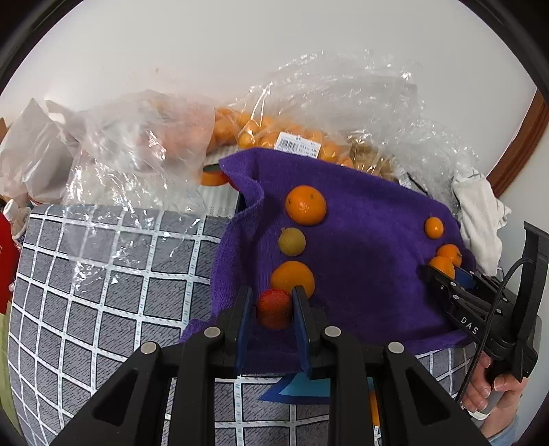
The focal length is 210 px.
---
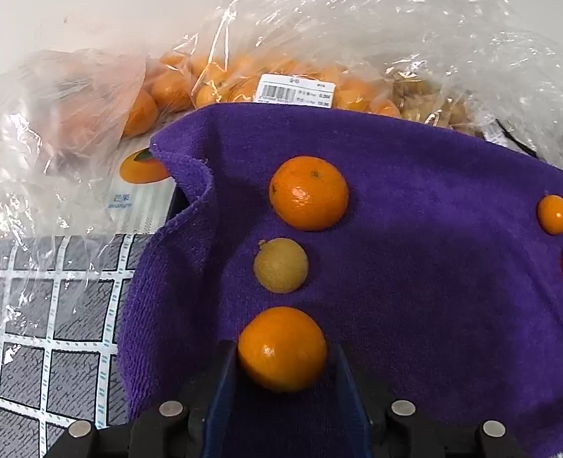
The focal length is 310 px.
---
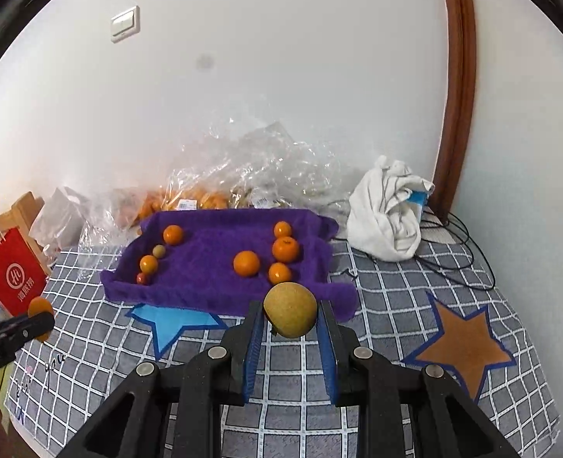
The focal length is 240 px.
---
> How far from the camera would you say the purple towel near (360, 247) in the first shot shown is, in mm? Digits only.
215
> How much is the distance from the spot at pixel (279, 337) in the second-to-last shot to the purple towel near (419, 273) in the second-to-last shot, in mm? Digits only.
95
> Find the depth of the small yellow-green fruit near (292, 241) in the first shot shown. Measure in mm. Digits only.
179
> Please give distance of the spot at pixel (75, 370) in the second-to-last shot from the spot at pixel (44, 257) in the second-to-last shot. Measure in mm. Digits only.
73
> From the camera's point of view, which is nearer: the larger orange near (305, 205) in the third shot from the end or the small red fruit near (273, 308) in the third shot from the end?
small red fruit
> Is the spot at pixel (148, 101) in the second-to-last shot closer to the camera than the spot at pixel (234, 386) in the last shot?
no
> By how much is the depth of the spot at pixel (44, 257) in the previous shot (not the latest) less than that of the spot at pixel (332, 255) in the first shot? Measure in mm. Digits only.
55
